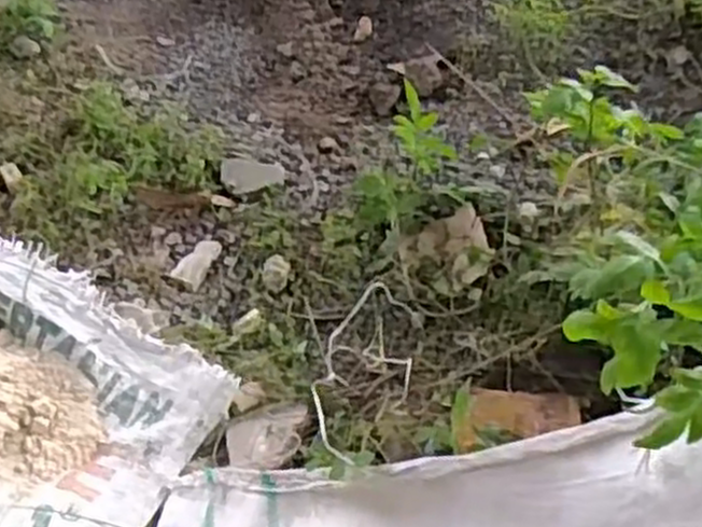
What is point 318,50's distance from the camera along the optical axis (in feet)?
3.963

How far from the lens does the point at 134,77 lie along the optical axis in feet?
3.717

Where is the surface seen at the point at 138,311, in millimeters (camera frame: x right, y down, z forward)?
(-218, 50, 872)

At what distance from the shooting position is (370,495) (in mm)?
678

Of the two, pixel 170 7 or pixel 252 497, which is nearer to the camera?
pixel 252 497

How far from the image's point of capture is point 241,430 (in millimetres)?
792

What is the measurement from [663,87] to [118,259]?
68.8cm

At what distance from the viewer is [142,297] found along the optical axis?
2.918ft

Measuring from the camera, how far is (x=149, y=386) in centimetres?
82.9

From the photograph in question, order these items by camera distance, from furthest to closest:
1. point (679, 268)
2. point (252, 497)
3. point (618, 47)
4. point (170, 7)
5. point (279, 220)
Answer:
1. point (170, 7)
2. point (618, 47)
3. point (279, 220)
4. point (252, 497)
5. point (679, 268)

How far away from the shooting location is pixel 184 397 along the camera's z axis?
811 mm

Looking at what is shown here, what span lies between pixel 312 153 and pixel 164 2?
42.7 cm

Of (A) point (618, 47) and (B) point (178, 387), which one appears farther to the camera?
(A) point (618, 47)

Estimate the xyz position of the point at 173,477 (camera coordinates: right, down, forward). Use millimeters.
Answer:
(-158, 191, 760)

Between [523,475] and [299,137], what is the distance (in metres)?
0.542

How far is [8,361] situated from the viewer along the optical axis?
2.631 ft

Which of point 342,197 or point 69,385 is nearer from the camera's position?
point 69,385

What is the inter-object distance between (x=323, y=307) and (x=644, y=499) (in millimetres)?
377

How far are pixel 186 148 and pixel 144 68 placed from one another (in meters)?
0.197

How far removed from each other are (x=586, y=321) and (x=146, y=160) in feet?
2.087

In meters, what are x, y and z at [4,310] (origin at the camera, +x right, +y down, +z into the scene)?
(-0.345, 0.047, 0.838)

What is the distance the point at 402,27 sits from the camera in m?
1.218

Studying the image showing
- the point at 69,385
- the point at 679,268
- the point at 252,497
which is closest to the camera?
the point at 679,268
